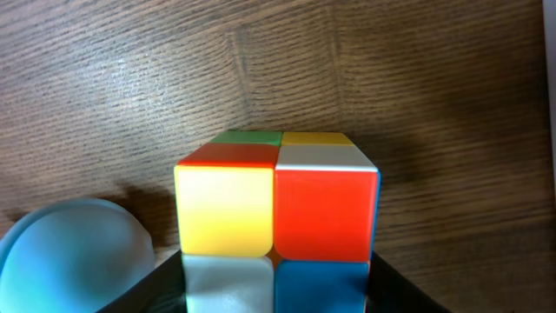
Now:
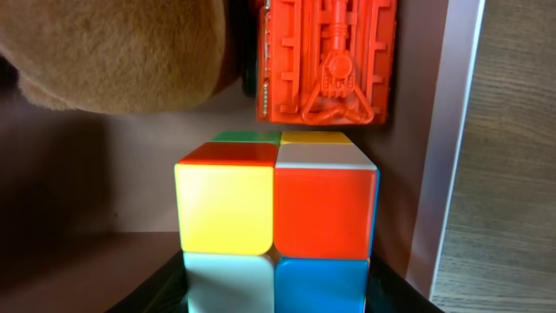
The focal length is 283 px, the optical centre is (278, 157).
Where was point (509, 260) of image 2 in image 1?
out of view
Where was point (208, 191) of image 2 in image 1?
moved
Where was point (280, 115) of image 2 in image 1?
moved
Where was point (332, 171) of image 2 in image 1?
moved
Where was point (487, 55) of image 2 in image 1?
out of view
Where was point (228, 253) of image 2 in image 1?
moved
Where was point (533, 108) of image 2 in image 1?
out of view
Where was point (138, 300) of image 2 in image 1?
on the gripper
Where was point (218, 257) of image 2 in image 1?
moved
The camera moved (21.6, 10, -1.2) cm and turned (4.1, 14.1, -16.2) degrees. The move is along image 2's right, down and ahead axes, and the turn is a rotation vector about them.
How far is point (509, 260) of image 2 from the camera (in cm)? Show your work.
Same point in image 1: out of view, so can't triangulate
Depth by eye ≈ 20.8 cm
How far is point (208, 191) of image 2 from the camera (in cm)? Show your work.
Same point in image 1: it moved, so can't triangulate
Depth by eye ≈ 7.0 cm
